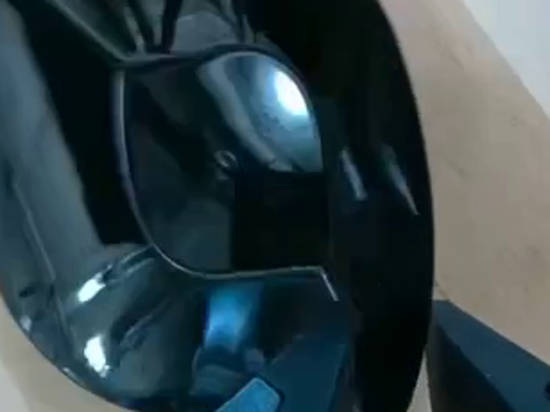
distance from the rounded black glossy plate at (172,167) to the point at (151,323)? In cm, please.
It comes to 3.2 centimeters.
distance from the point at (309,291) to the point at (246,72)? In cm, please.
It comes to 4.6 centimeters.
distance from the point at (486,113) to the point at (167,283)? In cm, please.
It comes to 7.3 centimeters.
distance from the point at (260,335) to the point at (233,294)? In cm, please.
It comes to 1.1 centimeters.
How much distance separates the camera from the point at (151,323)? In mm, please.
Close to 121 millimeters.
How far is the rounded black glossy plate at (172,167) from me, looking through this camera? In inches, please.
Estimated at 5.0 inches.
